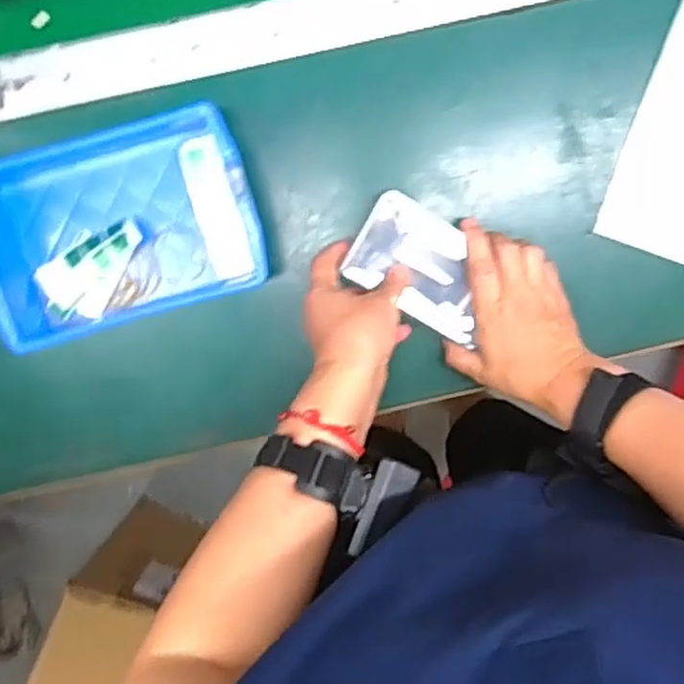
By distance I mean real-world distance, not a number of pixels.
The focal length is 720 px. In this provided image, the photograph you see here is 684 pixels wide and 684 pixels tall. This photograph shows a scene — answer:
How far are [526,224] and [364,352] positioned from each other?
0.20 meters

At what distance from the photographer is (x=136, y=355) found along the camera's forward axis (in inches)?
26.37

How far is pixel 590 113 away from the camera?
564 millimetres

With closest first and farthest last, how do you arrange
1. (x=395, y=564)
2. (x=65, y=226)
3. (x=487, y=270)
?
(x=395, y=564) < (x=487, y=270) < (x=65, y=226)

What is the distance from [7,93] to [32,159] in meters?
0.08

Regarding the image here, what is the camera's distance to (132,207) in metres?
0.60

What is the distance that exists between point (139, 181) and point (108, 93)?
0.08m

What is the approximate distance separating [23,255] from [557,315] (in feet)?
1.40

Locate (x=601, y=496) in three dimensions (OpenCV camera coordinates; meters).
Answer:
(0.196, 0.115, 0.517)

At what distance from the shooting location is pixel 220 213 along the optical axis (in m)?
0.60

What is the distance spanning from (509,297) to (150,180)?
0.977 ft

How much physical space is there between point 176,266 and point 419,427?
824 mm

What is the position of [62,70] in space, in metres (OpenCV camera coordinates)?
(-0.211, -0.211, 0.586)

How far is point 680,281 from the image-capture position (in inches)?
23.35

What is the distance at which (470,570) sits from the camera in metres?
0.34

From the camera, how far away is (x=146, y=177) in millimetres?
590

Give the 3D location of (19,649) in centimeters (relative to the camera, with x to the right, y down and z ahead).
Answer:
(-59.8, 58.4, 143.2)

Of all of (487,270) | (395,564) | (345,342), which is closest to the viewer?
(395,564)

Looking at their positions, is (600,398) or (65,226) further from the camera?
(65,226)

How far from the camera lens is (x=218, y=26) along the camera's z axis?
1.910 feet

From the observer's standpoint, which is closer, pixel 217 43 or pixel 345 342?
pixel 345 342

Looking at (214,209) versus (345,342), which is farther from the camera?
(214,209)

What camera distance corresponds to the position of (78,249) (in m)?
0.59
